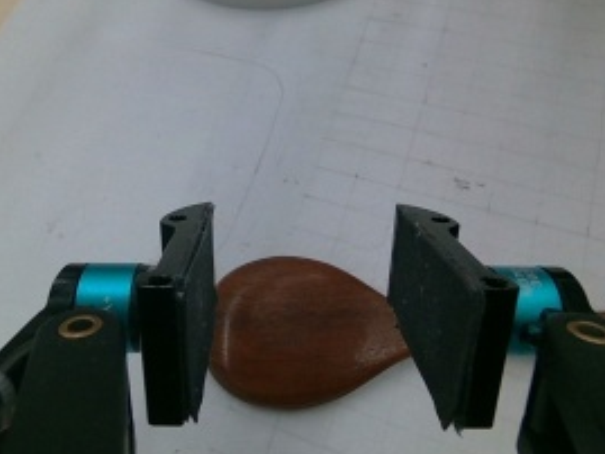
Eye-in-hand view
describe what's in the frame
A gripper's two black jaws with teal fittings are over a brown wooden spoon-like utensil on a white surface with faint grid lines, with part of a pale object at the top edge.
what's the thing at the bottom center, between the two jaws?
It's the rounded end of a brown wooden utensil, likely a spoon.
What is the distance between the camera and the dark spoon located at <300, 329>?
9.1 inches
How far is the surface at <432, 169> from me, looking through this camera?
10.9 inches
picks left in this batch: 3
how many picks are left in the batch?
There are 3 picks left in the batch.
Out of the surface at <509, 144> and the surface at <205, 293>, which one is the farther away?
The surface at <509, 144>
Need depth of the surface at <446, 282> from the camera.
3.4 inches
